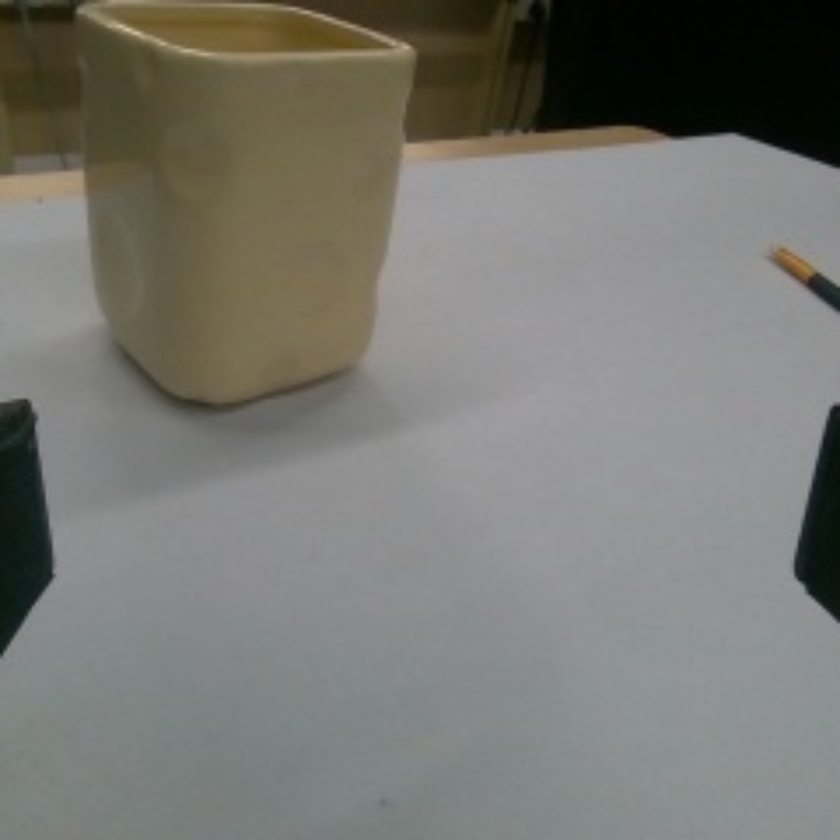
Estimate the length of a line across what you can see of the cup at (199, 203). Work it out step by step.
Real size ≈ 10.0 cm
Edge pixels: (85, 203), (393, 203)
Size in pixels = 393 - 85 = 308 px
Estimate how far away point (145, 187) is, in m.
0.213
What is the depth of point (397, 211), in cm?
43.2
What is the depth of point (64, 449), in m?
0.233
